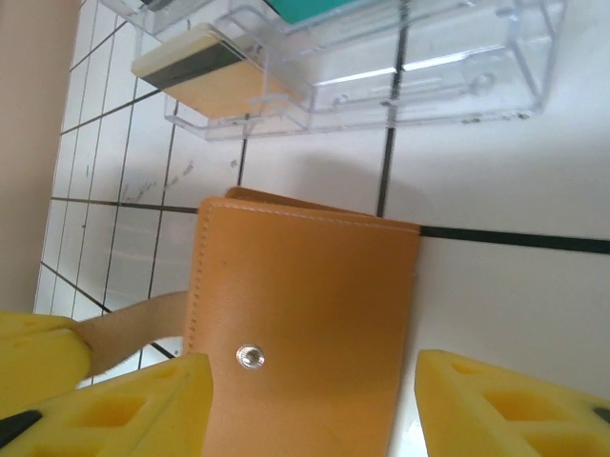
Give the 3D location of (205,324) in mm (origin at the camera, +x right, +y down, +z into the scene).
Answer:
(-34, 31, 127)

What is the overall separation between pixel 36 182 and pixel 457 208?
2.204 ft

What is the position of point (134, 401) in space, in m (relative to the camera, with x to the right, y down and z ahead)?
(-0.032, 0.032, 0.070)

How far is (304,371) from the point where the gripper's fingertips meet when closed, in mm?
36

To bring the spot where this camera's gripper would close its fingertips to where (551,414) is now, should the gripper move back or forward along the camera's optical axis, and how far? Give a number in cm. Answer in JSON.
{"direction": "back", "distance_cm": 3.0}

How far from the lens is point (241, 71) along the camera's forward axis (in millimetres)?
167

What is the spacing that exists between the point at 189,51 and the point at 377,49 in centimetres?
8.2

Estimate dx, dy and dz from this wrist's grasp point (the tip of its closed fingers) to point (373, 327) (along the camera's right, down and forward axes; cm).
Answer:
(2.1, -0.2, 3.4)

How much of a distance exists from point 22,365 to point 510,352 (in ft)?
0.463

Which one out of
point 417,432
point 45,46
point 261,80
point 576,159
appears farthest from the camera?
point 45,46

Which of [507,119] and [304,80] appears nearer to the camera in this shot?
[507,119]

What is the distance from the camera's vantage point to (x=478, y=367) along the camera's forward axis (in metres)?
0.078

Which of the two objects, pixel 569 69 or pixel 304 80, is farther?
pixel 304 80

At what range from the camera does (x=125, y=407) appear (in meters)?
0.071

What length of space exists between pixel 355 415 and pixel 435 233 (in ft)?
0.224

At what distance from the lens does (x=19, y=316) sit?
0.129m

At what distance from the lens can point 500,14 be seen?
12.1cm

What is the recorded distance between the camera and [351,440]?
129 millimetres

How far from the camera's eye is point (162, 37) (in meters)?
0.204

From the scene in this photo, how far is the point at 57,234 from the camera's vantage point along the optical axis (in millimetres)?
523

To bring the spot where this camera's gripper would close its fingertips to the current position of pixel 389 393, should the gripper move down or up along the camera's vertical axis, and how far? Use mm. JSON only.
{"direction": "down", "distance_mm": 21}

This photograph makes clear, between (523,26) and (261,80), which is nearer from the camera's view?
(523,26)

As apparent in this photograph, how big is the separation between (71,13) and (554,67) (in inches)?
29.33

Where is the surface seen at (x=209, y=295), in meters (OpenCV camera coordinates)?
(-0.032, 0.021, 0.127)

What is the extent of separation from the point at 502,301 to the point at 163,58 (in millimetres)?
177

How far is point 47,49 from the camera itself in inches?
23.40

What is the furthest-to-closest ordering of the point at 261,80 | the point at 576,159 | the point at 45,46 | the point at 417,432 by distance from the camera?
the point at 45,46, the point at 261,80, the point at 417,432, the point at 576,159
